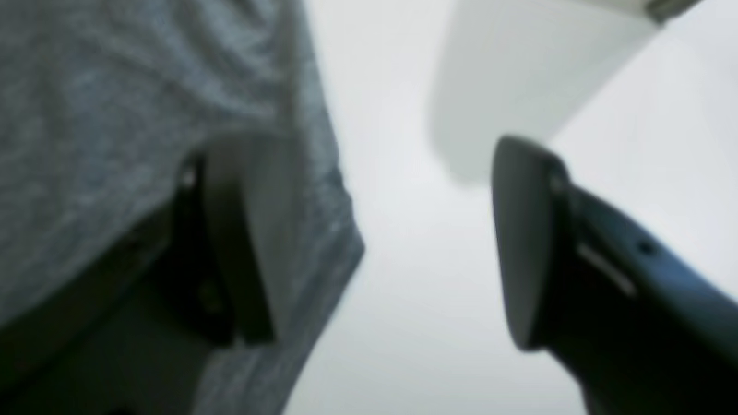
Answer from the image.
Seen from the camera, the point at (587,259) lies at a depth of 3 inches.
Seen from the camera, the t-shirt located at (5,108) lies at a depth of 8 inches.
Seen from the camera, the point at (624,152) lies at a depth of 13 inches.
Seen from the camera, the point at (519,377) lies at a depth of 10 inches.
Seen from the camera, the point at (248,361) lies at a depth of 8 inches.
